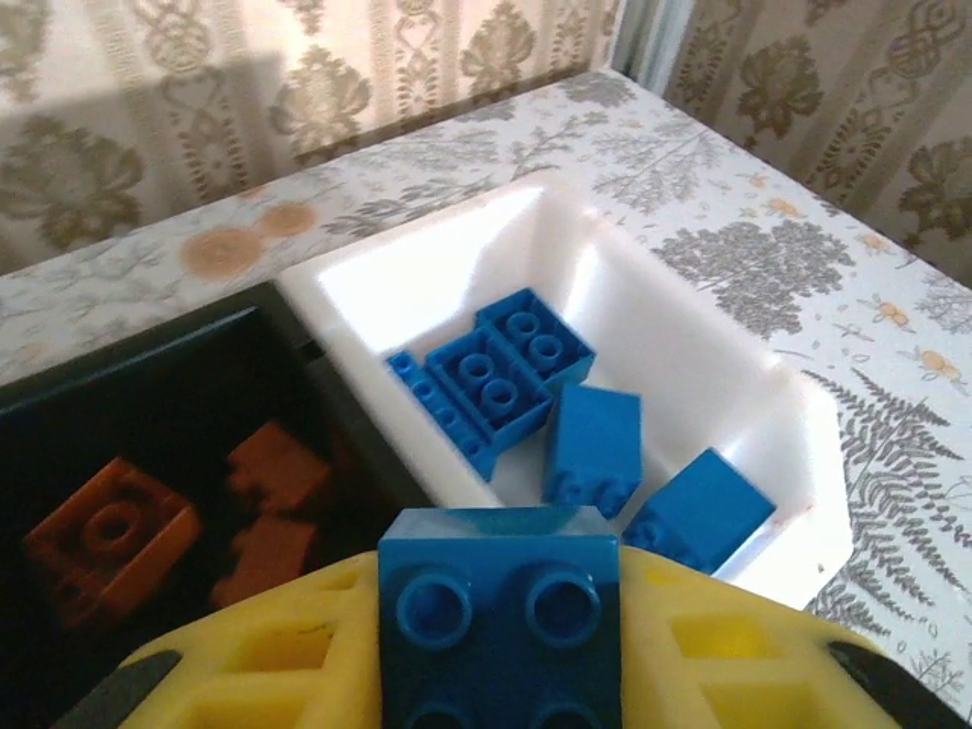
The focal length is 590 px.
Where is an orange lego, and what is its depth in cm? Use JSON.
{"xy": [116, 538], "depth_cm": 17.7}
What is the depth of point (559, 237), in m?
0.244
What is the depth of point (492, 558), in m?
0.077
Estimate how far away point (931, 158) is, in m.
0.383
